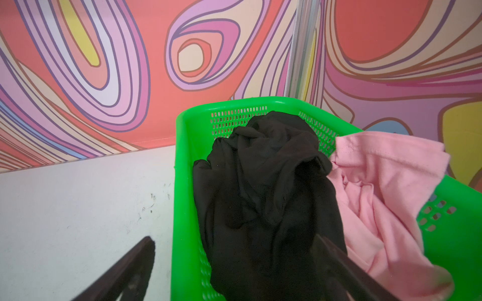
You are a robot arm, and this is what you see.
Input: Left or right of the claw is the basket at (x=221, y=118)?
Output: It's left for the basket at (x=221, y=118).
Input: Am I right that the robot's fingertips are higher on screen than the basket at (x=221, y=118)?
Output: No.
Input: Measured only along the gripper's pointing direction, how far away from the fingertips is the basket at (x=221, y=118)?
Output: About 28.1 cm, forward only.
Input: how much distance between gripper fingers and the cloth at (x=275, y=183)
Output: Estimated at 7.2 cm.
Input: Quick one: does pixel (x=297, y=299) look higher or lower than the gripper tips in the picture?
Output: In the picture, pixel (x=297, y=299) appears lower than the gripper tips.
